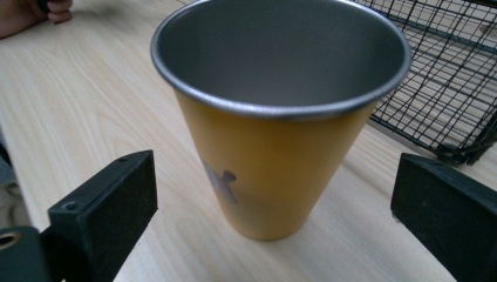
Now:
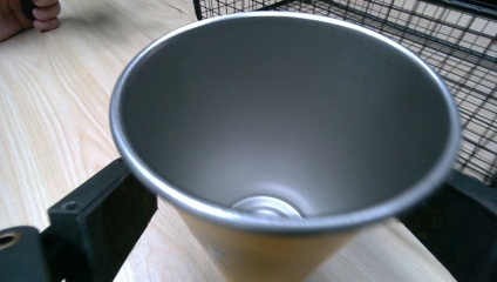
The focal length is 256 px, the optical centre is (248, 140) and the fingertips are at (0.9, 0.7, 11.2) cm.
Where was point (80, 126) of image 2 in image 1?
[97, 105]
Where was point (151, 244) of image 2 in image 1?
[165, 203]
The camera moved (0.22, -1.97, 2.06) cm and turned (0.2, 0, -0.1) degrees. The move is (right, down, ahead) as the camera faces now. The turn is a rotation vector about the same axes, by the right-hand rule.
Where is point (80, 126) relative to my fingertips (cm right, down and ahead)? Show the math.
In image 1: (97, 105)
Lens distortion: small
Corrected for the turn = (97, 105) rotated by (-0.2, 0, 0.1) degrees = (97, 106)
Shift in y = 106 − 126 = -20 px
Pixels from centre = 106 − 140 = -34 px
Depth = (focal length × move down − pixels from centre × move ahead) ÷ shift = (256 × (-1.97) − (-34) × 2.06) ÷ (-20) = (-504.32 − (-70.04)) ÷ (-20) = -434.28 ÷ (-20) = 21.7 cm
Right of the camera ≈ -14.4 cm
Down from the camera ≈ -1.2 cm
Offset = (right, down, depth) − fingertips = (-14.4, -1.2, 21.7) − (0.9, 0.7, 11.2) = (-15.3, -1.9, 10.5) cm
Between the fingers? no
